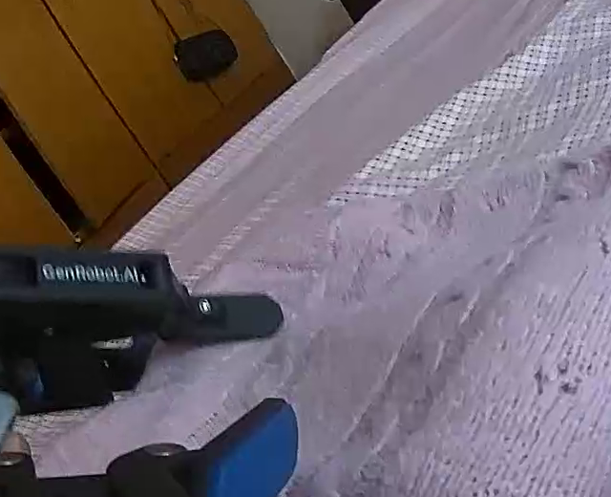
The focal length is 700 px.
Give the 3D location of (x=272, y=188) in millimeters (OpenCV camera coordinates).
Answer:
(-32, -57, 691)

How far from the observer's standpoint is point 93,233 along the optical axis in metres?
2.175

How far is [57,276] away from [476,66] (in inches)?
21.06

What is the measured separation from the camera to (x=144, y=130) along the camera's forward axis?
2375 millimetres

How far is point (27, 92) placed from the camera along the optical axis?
81.65 inches

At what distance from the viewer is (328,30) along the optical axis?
8.793ft

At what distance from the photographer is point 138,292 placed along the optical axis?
0.237 m

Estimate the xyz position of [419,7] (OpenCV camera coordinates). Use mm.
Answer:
(175, -392, 1104)

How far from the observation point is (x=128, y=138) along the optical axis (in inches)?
91.38

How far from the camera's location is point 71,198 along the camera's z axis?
2.129 meters

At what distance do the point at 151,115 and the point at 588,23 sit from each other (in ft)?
6.729

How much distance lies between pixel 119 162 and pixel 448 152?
1.962 m

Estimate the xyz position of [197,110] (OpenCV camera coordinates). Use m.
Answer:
(-0.402, -0.491, 2.536)

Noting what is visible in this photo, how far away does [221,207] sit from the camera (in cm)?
74.2

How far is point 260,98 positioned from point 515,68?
7.573 ft

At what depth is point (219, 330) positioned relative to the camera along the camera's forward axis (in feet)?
0.892
